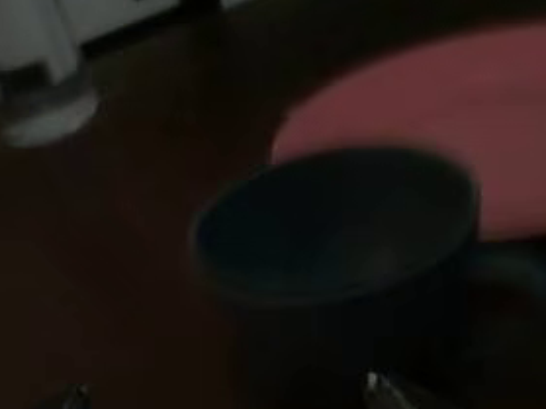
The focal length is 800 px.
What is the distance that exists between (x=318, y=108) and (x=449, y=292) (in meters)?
0.241

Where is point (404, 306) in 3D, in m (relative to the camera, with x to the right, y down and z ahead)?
(0.040, 0.032, 0.254)

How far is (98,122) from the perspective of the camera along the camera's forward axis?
1.971ft

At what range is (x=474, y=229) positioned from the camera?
26.8 cm

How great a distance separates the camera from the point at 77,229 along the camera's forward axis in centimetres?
45.6

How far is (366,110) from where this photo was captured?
48.0 centimetres

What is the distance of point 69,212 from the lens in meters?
0.479

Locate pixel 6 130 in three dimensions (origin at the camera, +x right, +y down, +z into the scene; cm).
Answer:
(-20.5, -5.8, 60.5)

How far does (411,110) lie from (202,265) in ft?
0.757

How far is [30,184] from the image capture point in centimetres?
52.7

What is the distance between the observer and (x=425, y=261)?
0.833 ft

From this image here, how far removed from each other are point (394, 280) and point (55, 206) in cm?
29.9

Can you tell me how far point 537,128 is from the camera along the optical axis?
0.416 m
